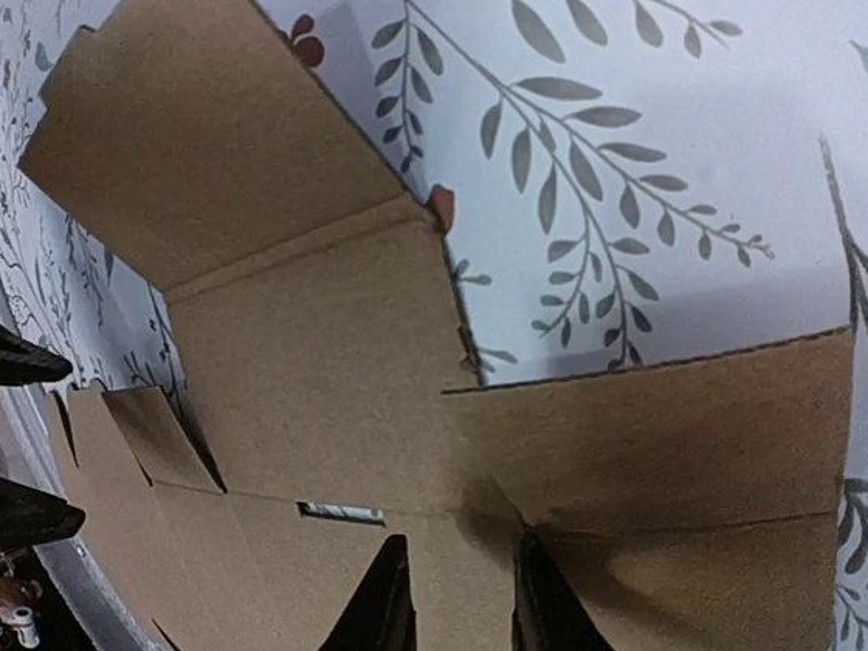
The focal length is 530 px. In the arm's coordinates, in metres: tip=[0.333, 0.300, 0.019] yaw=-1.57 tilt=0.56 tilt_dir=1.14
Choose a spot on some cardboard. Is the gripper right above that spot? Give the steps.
Cardboard: at (678, 484)
Going straight down, the gripper lands at: (479, 535)
Gap right in the picture ≈ 0.037 m
Gap up in the picture ≈ 0.023 m
Picture right, in the arm's axes = (cos(yaw), sin(yaw)) = (cos(-1.57), sin(-1.57)) = (0.001, -1.000)
Picture up, in the arm's axes = (-sin(yaw), cos(yaw)) = (1.000, 0.001)
Move = gap right × picture right + gap up × picture up = 0.037 × (0.001, -1.000) + 0.023 × (1.000, 0.001) = (0.023, -0.037) m
New position = tip + move = (0.333, 0.300) + (0.023, -0.037) = (0.356, 0.263) m
Distance to move = √(0.023² + (-0.037)²) = 0.044 m
Lined up (within 0.02 m)? 0.044 ≥ 0.02, so no
